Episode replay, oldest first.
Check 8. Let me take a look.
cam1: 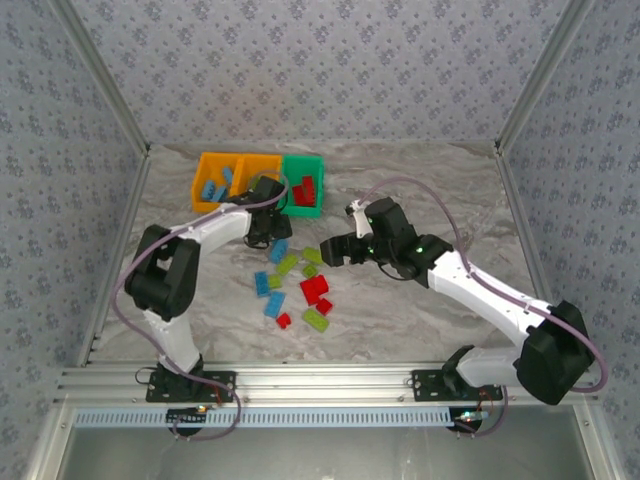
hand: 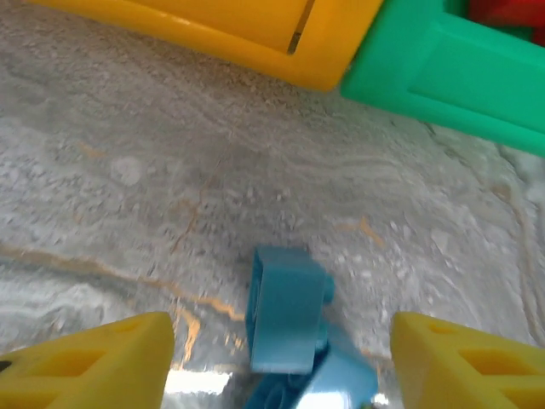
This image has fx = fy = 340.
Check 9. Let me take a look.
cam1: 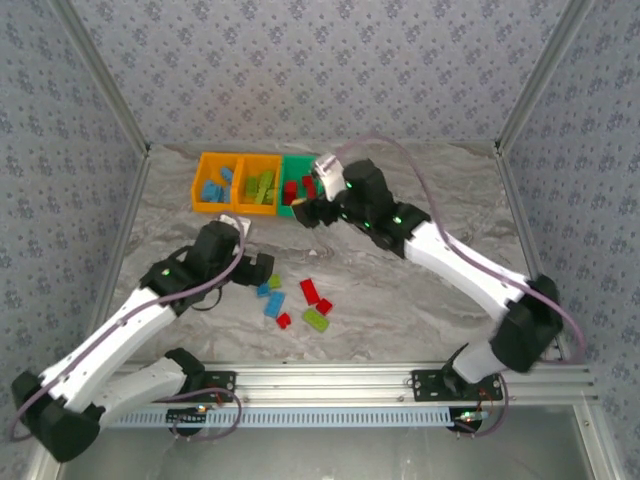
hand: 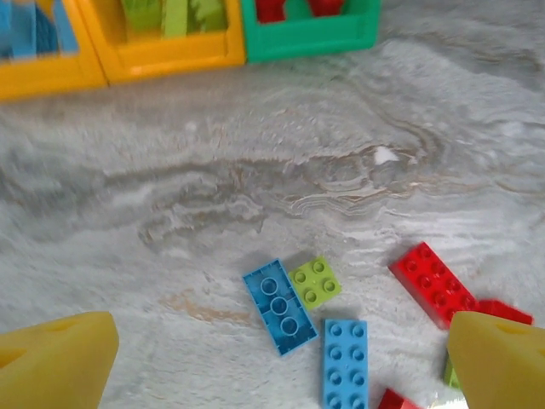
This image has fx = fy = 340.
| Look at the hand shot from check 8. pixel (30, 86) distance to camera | 112 mm |
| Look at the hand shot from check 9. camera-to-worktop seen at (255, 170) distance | 298 mm |
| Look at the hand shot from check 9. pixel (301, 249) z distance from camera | 279 mm |
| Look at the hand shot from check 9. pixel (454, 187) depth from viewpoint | 301 mm |
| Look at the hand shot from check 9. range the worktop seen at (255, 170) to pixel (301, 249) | 80 mm |
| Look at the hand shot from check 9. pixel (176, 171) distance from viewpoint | 294 mm |
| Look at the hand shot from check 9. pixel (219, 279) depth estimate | 270 mm |
